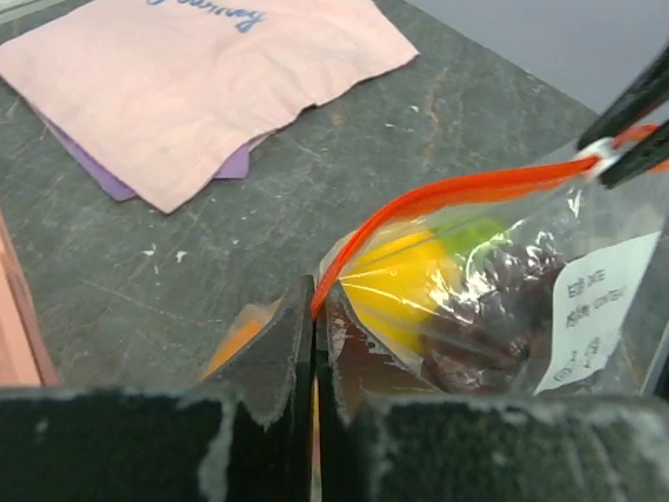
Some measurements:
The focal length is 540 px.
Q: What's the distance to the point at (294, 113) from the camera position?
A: 53.9cm
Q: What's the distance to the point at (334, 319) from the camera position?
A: 11.1cm
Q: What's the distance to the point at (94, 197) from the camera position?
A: 44.8cm
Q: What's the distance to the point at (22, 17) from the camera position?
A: 56.0cm
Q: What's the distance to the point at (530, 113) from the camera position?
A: 63.2cm
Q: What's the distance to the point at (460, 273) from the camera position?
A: 17.4cm
